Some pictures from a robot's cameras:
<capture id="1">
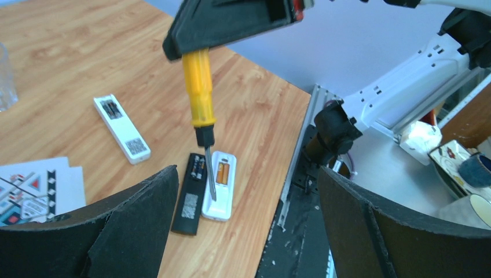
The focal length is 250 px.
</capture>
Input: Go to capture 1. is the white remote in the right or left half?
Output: left
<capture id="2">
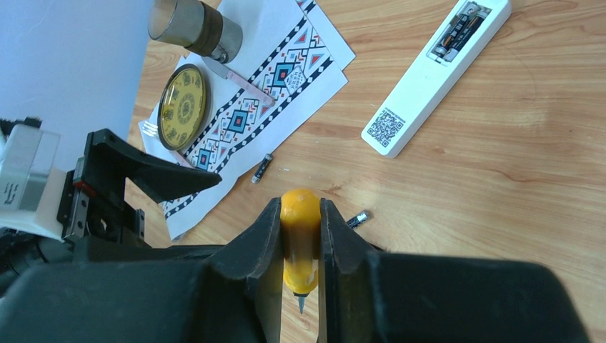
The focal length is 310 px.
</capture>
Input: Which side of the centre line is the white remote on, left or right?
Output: right
